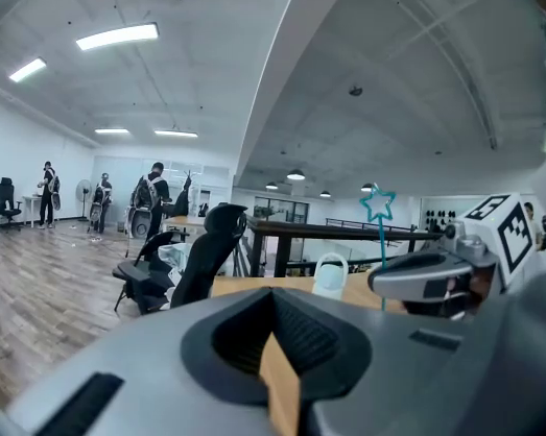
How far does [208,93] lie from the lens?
9.546 ft

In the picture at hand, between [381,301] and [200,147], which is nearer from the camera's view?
[381,301]

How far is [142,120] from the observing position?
3521 mm

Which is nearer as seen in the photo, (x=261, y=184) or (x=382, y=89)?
(x=382, y=89)

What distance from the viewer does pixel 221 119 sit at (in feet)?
13.323

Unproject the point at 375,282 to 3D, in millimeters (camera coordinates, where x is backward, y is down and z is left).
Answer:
(-139, 67, -104)

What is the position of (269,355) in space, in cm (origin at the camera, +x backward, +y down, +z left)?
(-30.8, 32.5, 0.7)

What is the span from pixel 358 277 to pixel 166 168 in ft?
18.175

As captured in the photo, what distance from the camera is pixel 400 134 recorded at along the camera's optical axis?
3305 mm

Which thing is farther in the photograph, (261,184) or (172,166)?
(261,184)

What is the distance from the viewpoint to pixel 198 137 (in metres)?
4.516

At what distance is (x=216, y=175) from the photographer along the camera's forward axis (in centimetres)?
499.9

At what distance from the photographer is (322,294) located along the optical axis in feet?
1.291

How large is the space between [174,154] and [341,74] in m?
5.060

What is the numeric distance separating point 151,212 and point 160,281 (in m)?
1.565

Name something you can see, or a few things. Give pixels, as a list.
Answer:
- star [379, 204]

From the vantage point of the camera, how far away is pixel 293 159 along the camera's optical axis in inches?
228.21

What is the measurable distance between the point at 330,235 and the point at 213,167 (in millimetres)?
4969
